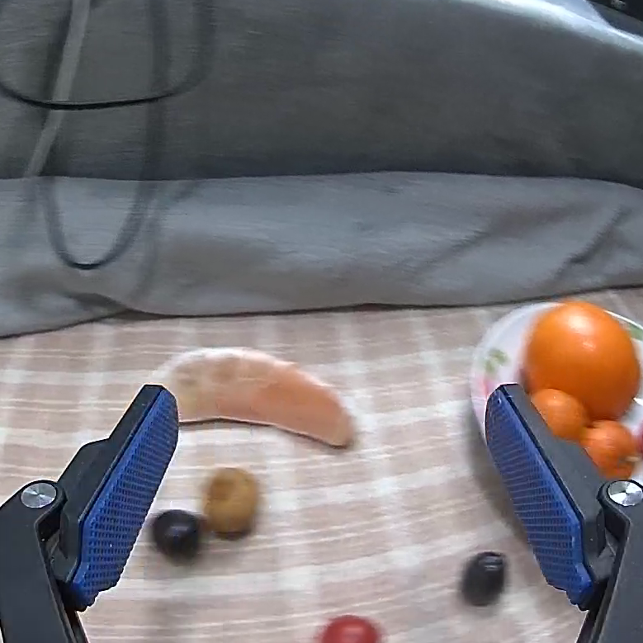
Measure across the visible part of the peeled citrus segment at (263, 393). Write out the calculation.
Actual span ≈ 9.8 cm
Opposite edges: (153, 376), (346, 406)
Span in pixels = √((346 - 153)² + (406 - 376)²) = 195 px
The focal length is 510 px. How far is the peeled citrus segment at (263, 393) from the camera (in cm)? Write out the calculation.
Distance from the camera = focal length · actual span / span in pixels = 510 · 9.8 / 195 = 25.6 cm
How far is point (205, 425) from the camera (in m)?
0.242
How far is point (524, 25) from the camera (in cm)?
29.6
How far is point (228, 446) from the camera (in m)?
0.235
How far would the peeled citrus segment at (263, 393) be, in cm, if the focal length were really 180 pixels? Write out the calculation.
Distance from the camera = focal length · actual span / span in pixels = 180 · 9.8 / 195 = 9.0 cm
